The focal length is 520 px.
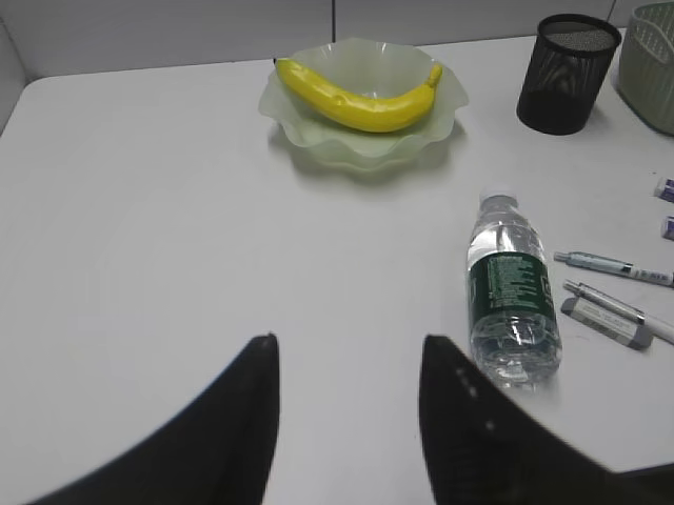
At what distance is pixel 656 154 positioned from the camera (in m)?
0.551

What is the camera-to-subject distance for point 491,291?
35.9 cm

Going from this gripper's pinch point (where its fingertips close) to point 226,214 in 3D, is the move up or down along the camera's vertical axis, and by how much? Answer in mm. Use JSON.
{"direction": "up", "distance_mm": 53}

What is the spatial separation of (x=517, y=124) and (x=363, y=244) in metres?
0.256

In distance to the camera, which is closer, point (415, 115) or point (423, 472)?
point (423, 472)

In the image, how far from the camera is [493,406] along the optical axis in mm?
86

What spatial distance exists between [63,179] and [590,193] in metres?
0.528

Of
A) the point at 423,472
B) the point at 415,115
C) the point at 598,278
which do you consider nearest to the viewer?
the point at 423,472

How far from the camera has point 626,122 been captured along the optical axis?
23.22 inches

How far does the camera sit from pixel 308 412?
1.182 feet

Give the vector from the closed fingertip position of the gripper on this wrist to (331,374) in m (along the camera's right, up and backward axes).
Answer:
(-0.007, -0.068, -0.261)

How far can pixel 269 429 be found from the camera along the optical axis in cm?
10.6

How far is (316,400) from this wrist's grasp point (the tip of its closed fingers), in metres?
0.261

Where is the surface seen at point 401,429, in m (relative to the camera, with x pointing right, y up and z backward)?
(0.043, -0.134, -0.352)

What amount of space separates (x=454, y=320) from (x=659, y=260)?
0.640ft

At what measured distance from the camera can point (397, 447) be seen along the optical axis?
13.56 inches

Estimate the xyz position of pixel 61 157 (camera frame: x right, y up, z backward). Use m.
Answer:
(-0.295, 0.081, -0.557)

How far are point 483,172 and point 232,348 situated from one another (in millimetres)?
310

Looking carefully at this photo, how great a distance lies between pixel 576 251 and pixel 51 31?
0.641 m

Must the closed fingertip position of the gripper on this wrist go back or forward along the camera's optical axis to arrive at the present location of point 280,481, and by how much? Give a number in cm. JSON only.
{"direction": "forward", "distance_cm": 21.1}

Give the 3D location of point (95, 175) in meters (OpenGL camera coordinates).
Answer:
(-0.250, 0.060, -0.538)

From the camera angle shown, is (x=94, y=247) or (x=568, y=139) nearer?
(x=94, y=247)

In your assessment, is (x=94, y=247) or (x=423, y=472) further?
(x=94, y=247)

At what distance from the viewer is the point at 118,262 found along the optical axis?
1.495ft

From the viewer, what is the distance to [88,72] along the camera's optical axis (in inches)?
26.71

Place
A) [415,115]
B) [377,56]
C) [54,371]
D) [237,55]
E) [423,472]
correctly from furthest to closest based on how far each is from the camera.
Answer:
[237,55] → [377,56] → [415,115] → [54,371] → [423,472]

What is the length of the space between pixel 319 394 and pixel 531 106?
39.9 centimetres
